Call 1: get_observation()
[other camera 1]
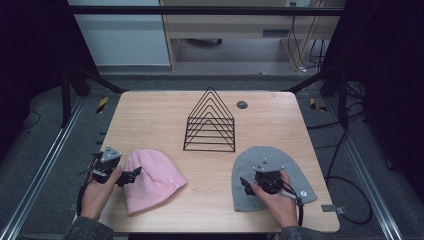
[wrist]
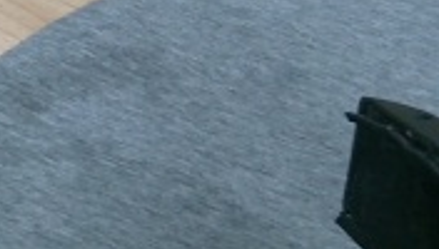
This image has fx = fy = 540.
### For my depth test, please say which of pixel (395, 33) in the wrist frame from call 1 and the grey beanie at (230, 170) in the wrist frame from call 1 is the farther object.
Pixel (395, 33) in the wrist frame from call 1.

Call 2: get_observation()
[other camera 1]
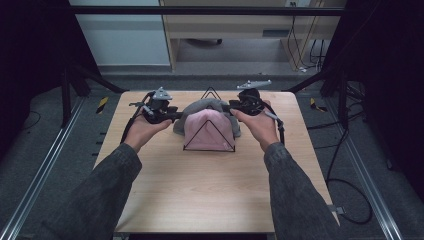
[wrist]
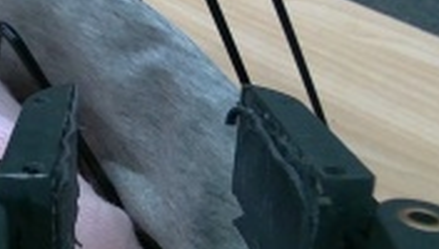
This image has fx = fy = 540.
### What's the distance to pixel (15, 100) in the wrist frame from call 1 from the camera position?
134 millimetres.

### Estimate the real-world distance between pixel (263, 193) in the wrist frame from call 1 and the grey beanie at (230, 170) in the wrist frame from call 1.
10 millimetres.

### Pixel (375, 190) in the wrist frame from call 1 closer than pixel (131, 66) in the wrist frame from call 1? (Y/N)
Y.

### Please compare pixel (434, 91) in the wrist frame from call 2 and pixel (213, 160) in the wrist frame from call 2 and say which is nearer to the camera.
Pixel (213, 160) in the wrist frame from call 2.

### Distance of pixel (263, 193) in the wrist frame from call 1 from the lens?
143 millimetres.

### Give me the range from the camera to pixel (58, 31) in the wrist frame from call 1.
143 millimetres.

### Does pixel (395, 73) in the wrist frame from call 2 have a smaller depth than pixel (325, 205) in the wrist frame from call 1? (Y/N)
N.

